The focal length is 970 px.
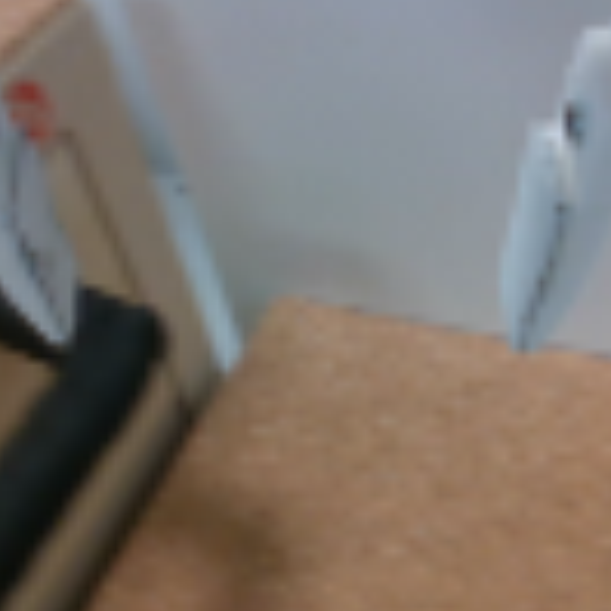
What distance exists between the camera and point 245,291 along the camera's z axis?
1.923 feet

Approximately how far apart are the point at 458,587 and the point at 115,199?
0.232m

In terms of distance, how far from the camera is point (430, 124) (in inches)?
17.69

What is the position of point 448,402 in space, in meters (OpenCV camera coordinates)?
(0.074, 0.050, 0.499)

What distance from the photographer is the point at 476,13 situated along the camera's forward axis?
1.317 feet

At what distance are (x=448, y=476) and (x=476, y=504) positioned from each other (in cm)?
2.1

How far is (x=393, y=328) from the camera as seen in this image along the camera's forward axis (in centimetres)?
54.2

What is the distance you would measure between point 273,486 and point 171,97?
0.204 meters

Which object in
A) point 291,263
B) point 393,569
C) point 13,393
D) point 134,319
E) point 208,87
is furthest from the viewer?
point 291,263

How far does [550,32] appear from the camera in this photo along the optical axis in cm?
39.2

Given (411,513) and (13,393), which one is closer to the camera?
(13,393)

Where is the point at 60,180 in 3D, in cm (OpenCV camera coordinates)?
(-10.2, -5.2, 41.0)

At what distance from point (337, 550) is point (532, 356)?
0.482ft

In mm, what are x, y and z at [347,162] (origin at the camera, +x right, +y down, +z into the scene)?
(21, -72, 485)

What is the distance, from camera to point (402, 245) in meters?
0.509

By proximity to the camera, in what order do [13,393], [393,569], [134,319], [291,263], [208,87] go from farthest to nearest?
1. [291,263]
2. [208,87]
3. [393,569]
4. [13,393]
5. [134,319]

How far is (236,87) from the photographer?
48.0cm

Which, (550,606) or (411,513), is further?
(411,513)

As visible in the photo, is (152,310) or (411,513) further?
(411,513)

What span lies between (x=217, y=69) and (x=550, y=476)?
25.2 cm

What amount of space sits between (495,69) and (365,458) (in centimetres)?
19.7

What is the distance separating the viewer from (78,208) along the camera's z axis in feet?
1.393

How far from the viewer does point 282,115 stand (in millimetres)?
480
